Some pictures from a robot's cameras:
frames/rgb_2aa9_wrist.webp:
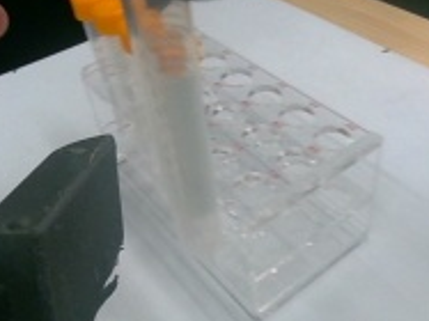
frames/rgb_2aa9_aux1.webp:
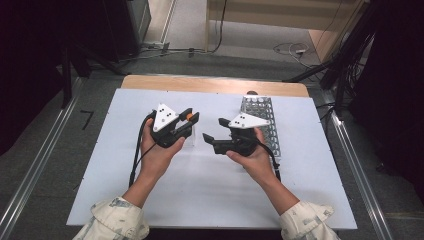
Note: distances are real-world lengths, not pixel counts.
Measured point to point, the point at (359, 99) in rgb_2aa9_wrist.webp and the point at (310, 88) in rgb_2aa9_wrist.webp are 3.8 cm apart.
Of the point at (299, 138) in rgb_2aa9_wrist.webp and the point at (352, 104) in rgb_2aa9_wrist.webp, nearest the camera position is the point at (299, 138) in rgb_2aa9_wrist.webp.
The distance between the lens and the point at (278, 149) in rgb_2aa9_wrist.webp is 22.7 cm.
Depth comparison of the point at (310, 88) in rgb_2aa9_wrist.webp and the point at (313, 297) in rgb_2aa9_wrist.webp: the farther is the point at (310, 88) in rgb_2aa9_wrist.webp.
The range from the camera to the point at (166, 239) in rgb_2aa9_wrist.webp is 28.6 cm.
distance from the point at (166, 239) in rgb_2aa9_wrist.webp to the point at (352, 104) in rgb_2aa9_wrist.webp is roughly 17.2 cm
